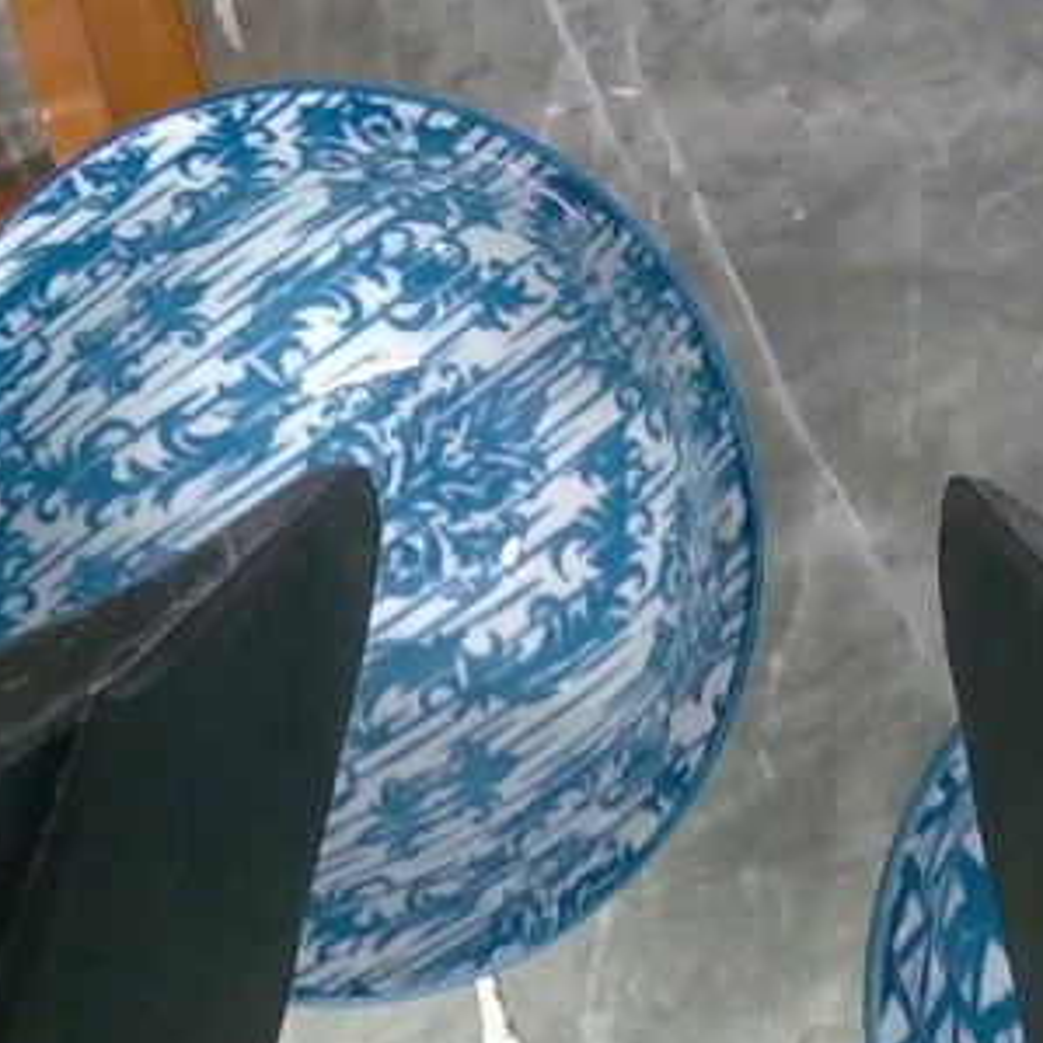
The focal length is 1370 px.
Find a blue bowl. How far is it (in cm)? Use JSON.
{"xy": [277, 280], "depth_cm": 21.2}
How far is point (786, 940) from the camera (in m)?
0.220
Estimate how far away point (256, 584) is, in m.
0.108
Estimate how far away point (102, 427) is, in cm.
20.7
